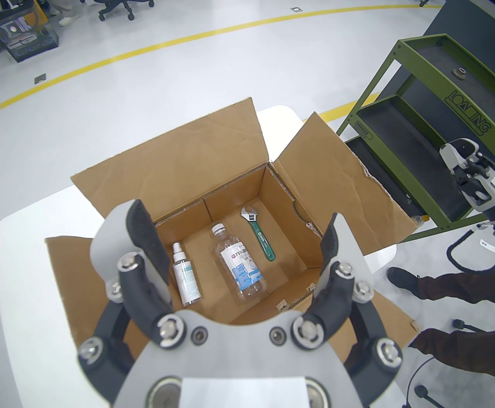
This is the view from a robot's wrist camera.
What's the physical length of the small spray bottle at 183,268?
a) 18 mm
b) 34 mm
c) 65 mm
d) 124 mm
d)
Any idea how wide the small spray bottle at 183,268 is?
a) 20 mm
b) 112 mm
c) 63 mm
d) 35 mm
d)
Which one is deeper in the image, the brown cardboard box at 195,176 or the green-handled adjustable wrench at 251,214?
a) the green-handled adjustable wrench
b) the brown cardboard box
a)
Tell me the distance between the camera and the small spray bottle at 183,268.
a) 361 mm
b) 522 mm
a)
